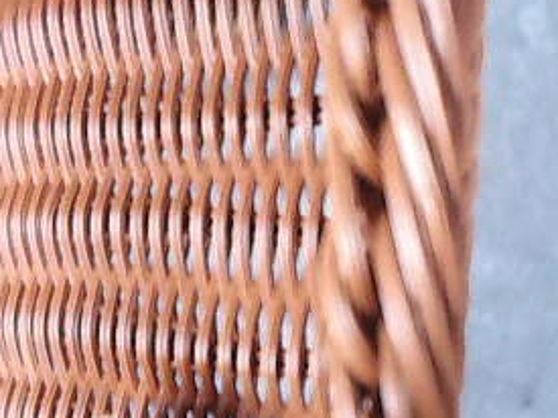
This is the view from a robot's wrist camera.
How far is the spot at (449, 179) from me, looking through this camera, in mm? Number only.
91
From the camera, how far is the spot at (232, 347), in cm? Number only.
18.3
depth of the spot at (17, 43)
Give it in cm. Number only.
22.8
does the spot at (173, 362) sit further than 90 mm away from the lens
yes
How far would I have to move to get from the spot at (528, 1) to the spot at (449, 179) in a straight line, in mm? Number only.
330
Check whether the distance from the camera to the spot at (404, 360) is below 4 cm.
no
